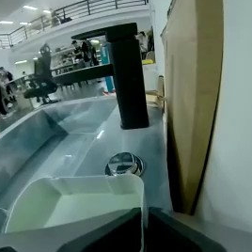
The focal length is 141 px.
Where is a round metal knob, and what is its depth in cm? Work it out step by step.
Pixel: (124, 165)
Endpoints: (107, 163), (145, 164)
Span in the image = √((145 − 107)² + (164 − 163)²) = 38 px
Real span ≈ 5.0 cm
Distance from the camera = focal length × real span ÷ span in the image = 141 × 5.0 ÷ 38 = 18.6 cm
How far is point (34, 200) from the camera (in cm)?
13.4
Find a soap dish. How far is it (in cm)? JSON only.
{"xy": [76, 202], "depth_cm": 14.4}
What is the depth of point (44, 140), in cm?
49.7
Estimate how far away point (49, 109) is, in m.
0.49
